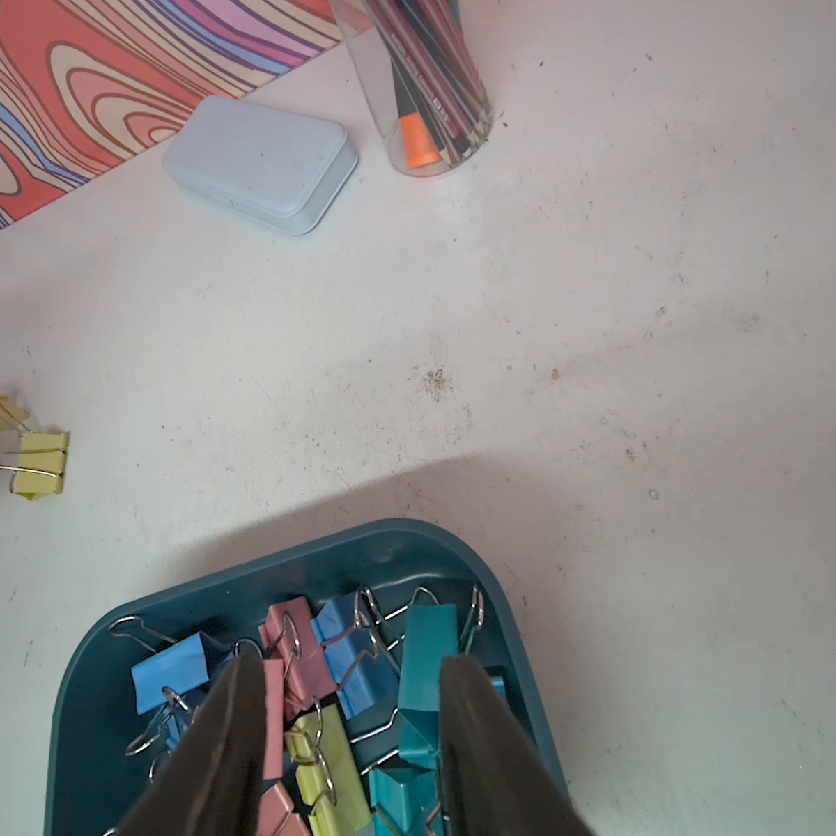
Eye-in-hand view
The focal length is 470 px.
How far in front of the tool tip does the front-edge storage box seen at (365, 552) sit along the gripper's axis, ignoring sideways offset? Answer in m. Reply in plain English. Around 0.120 m to go.
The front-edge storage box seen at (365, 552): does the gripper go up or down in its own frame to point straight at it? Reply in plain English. Move the gripper down.
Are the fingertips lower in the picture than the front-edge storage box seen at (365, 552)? Yes.
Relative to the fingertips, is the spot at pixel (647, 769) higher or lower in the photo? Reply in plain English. The spot at pixel (647, 769) is lower in the photo.
